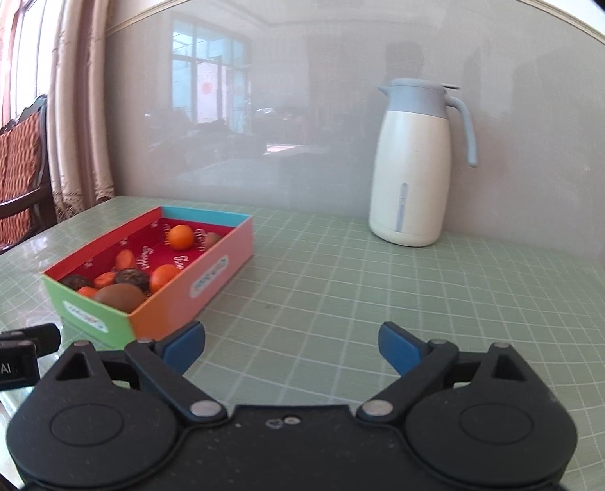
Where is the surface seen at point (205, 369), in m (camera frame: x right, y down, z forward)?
(-0.081, 0.104, 0.220)

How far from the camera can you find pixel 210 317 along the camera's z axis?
0.284m

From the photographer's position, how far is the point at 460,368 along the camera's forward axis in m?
0.078

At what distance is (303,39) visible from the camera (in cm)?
47.6

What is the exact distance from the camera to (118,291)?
9.28 inches

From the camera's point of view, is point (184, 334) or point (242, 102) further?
point (242, 102)

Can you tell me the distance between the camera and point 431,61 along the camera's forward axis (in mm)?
425

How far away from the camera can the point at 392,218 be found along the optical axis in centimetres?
43.8

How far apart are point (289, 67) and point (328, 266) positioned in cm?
40.9

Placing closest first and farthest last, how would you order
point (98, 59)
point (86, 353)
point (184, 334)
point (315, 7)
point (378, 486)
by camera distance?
point (378, 486)
point (86, 353)
point (184, 334)
point (315, 7)
point (98, 59)

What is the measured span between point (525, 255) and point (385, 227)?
28.5cm

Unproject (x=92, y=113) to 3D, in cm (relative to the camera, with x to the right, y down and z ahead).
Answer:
(-58.0, -37.9, 59.4)

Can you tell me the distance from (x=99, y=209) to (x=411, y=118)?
2.319 ft

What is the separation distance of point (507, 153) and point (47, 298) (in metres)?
0.795

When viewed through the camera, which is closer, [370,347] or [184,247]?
[370,347]

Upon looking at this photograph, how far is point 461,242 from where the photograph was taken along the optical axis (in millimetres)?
469

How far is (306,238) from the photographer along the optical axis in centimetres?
47.0

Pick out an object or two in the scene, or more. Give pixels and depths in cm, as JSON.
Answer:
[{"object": "white jug", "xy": [411, 163], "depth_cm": 39.8}, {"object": "brown kiwi", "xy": [120, 296], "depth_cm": 23.2}]
